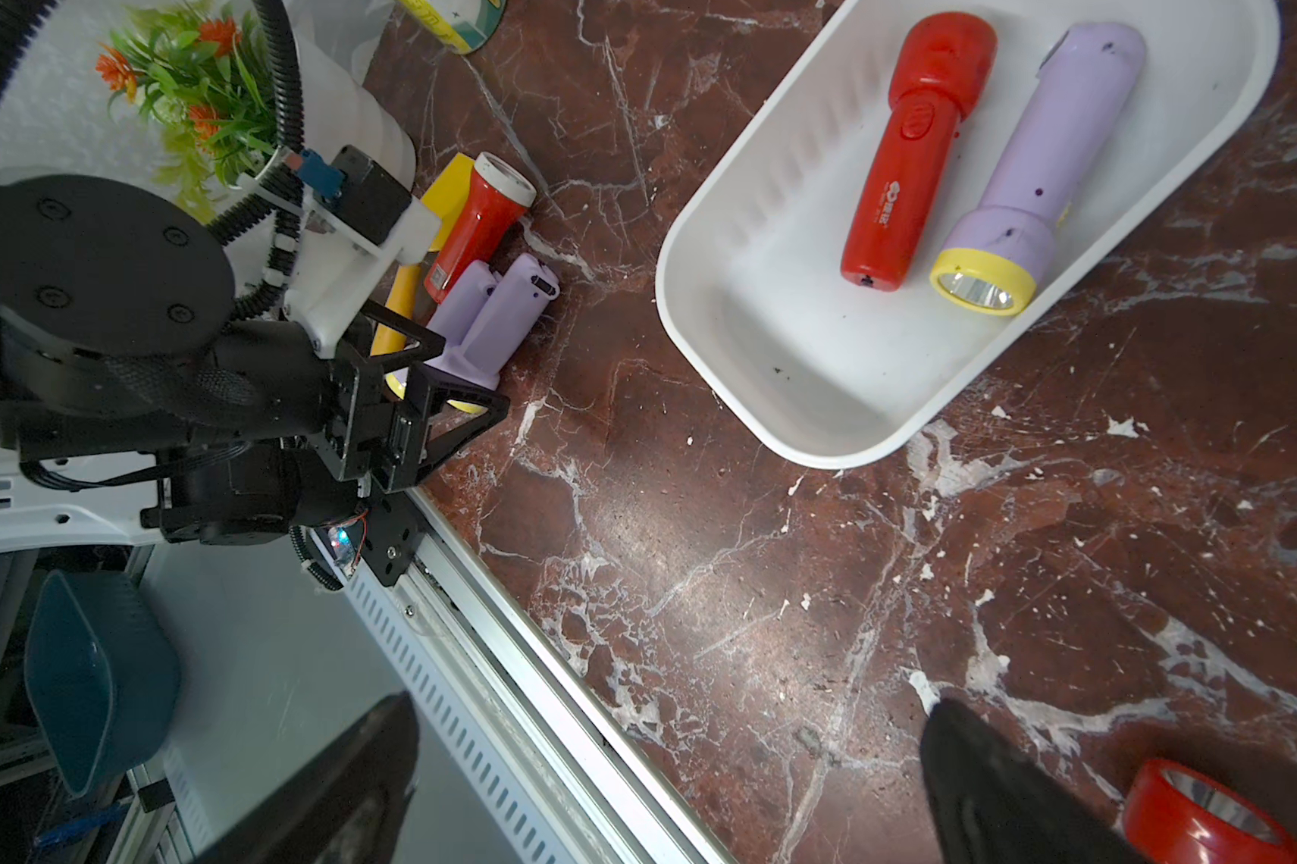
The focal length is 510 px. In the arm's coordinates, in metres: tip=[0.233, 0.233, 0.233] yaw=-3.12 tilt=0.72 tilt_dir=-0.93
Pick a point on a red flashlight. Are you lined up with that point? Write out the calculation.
Red flashlight: pixel (947, 58)
Where the gripper would land if lowered vertically: (842, 560)
Offset right in the picture: about 0.062 m
Offset up in the picture: about 0.233 m
Picture right, in the arm's axes = (cos(yaw), sin(yaw)) = (cos(-3.12), sin(-3.12)) = (-1.000, -0.022)
Picture up, in the arm's axes = (-sin(yaw), cos(yaw)) = (0.022, -1.000)
Move = offset right * picture right + offset up * picture up = 0.062 * (-1.000, -0.022) + 0.233 * (0.022, -1.000) = (-0.057, -0.234) m
Target = tip + move = (0.233, 0.233) + (-0.057, -0.234) = (0.176, -0.001) m
Length of the move = sqrt((-0.057)^2 + (-0.234)^2) = 0.241 m
Lined up (within 0.02 m)? 0.241 >= 0.02, so no
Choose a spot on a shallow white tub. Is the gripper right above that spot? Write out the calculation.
Shallow white tub: pixel (835, 364)
Where the gripper would land if lowered vertically: (842, 560)
Offset right in the picture: about -0.001 m
Offset up in the picture: about 0.106 m
Picture right, in the arm's axes = (cos(yaw), sin(yaw)) = (cos(-3.12), sin(-3.12)) = (-1.000, -0.022)
Picture up, in the arm's axes = (-sin(yaw), cos(yaw)) = (0.022, -1.000)
Move = offset right * picture right + offset up * picture up = -0.001 * (-1.000, -0.022) + 0.106 * (0.022, -1.000) = (0.003, -0.106) m
Target = tip + move = (0.233, 0.233) + (0.003, -0.106) = (0.236, 0.127) m
Length of the move = sqrt(0.003^2 + (-0.106)^2) = 0.106 m
Lined up (within 0.02 m)? 0.106 >= 0.02, so no
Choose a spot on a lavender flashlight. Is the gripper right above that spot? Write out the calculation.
Lavender flashlight: pixel (997, 255)
Where the gripper would land if lowered vertically: (842, 560)
Offset right in the picture: about 0.078 m
Offset up in the picture: about 0.137 m
Picture right, in the arm's axes = (cos(yaw), sin(yaw)) = (cos(-3.12), sin(-3.12)) = (-1.000, -0.022)
Picture up, in the arm's axes = (-sin(yaw), cos(yaw)) = (0.022, -1.000)
Move = offset right * picture right + offset up * picture up = 0.078 * (-1.000, -0.022) + 0.137 * (0.022, -1.000) = (-0.075, -0.139) m
Target = tip + move = (0.233, 0.233) + (-0.075, -0.139) = (0.158, 0.094) m
Length of the move = sqrt((-0.075)^2 + (-0.139)^2) = 0.158 m
Lined up (within 0.02 m)? 0.158 >= 0.02, so no
